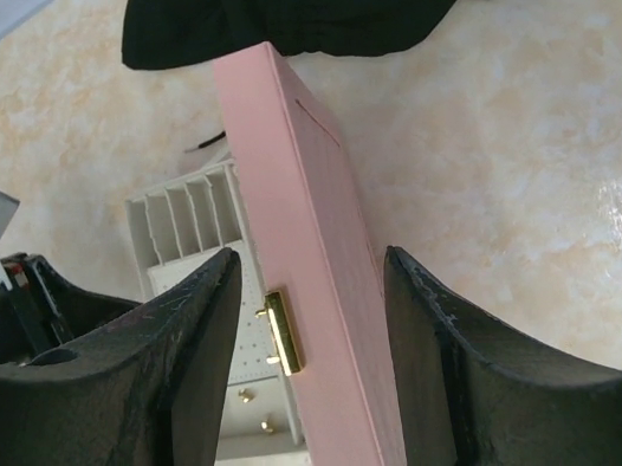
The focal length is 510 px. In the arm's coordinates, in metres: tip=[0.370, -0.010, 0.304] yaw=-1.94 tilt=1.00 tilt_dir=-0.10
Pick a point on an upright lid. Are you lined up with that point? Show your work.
Upright lid: pixel (297, 183)
Going straight down, the gripper lands at: (449, 236)
Offset right in the picture: about -0.022 m
Offset up in the picture: about 0.025 m
Picture right, in the arm's axes = (cos(yaw), sin(yaw)) = (cos(-1.94), sin(-1.94)) = (-0.361, -0.933)
Picture up, in the arm's axes = (-sin(yaw), cos(yaw)) = (0.933, -0.361)
Move = offset right * picture right + offset up * picture up = -0.022 * (-0.361, -0.933) + 0.025 * (0.933, -0.361) = (0.031, 0.012) m
New position = tip + move = (0.370, -0.010) + (0.031, 0.012) = (0.401, 0.002) m
Length of the move = sqrt(0.031^2 + 0.012^2) = 0.033 m
Lined up (within 0.02 m)? 0.033 >= 0.02, so no
